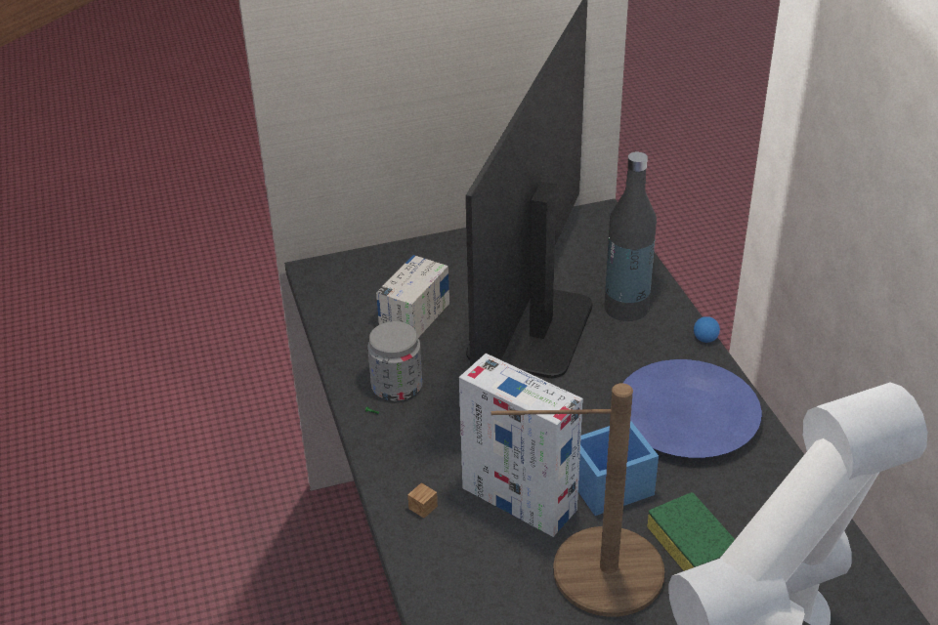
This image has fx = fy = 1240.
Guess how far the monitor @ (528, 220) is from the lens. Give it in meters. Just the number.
1.90
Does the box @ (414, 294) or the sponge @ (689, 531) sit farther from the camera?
box
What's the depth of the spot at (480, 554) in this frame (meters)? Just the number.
1.71
